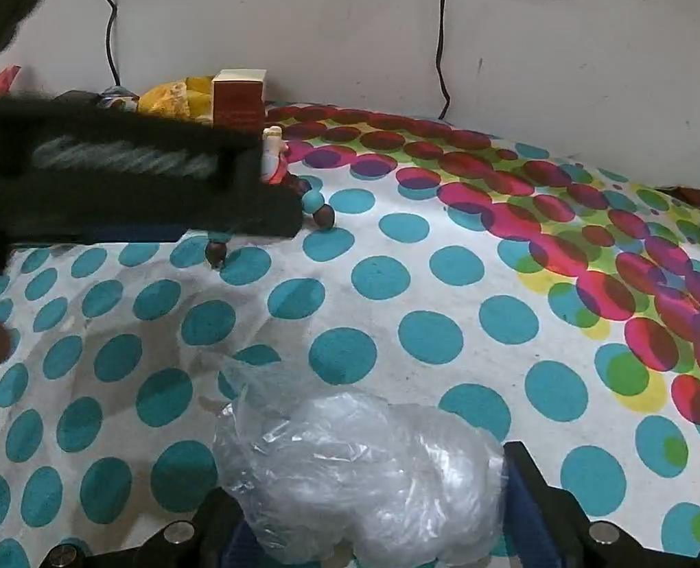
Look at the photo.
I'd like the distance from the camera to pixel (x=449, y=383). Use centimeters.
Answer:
14 cm.
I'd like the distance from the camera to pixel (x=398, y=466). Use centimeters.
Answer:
8 cm.
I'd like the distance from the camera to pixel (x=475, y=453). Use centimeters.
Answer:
9 cm.
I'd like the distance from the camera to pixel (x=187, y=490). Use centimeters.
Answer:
12 cm.
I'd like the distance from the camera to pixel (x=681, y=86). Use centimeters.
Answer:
19 cm.
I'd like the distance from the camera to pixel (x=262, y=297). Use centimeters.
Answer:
17 cm.
